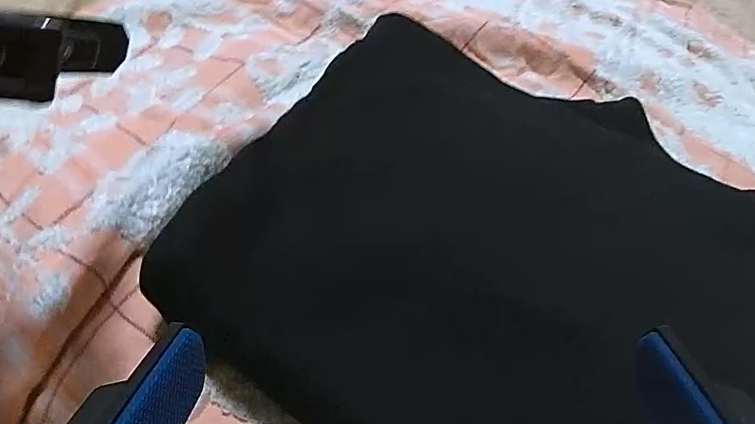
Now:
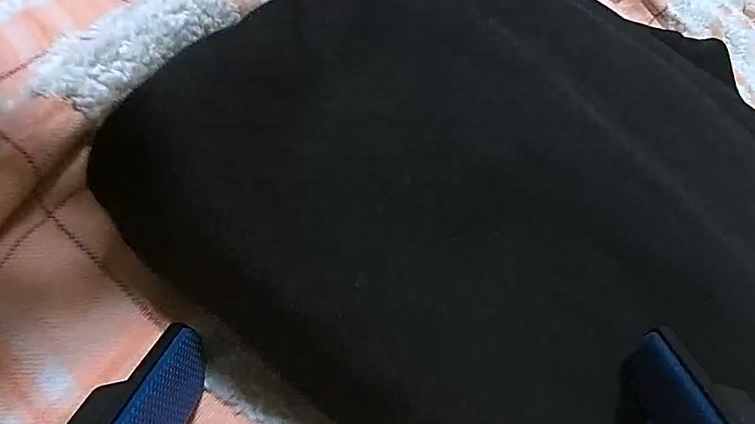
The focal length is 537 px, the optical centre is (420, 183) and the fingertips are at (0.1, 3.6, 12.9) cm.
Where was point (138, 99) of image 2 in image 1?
[168, 227]
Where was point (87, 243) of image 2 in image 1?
[143, 326]
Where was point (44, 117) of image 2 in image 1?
[103, 245]
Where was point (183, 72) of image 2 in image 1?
[197, 205]
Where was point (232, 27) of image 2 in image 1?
[226, 166]
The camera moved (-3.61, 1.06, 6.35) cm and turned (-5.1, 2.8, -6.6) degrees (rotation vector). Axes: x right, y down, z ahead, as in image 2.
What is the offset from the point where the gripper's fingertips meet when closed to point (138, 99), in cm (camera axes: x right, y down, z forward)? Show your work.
Same point in image 1: (168, 227)
Lens distortion: too large to triangulate
Estimated depth ~ 11.0 cm
Right of the camera ~ -6.5 cm
Down from the camera ~ -1.9 cm
From the fingertips = (right, down, depth) - fingertips = (-6.5, -1.9, 11.0) - (0.1, 3.6, 12.9) = (-6.6, -5.5, -1.9) cm
Between the fingers? no
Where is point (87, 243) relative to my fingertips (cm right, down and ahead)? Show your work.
Same point in image 1: (143, 326)
Lens distortion: too large to triangulate
Estimated depth ~ 11.2 cm
Right of the camera ~ -8.1 cm
Down from the camera ~ 1.5 cm
From the fingertips = (right, down, depth) - fingertips = (-8.1, 1.5, 11.2) - (0.1, 3.6, 12.9) = (-8.2, -2.1, -1.7) cm
Between the fingers? no
